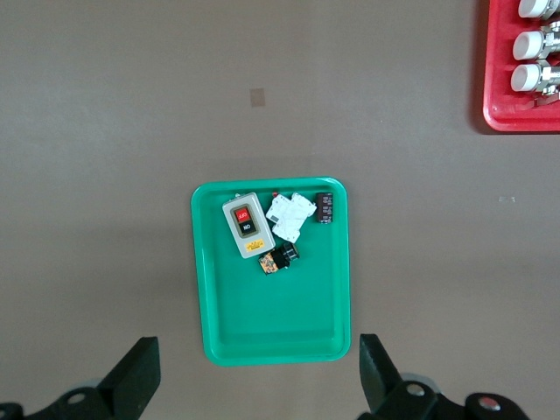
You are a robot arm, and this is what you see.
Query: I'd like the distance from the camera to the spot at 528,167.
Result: 58.9cm
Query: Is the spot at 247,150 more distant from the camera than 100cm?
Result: no
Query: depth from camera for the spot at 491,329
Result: 63.3cm
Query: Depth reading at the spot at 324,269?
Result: 61.2cm
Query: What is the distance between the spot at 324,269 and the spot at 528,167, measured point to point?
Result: 40.1cm
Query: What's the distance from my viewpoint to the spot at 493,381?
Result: 64.8cm
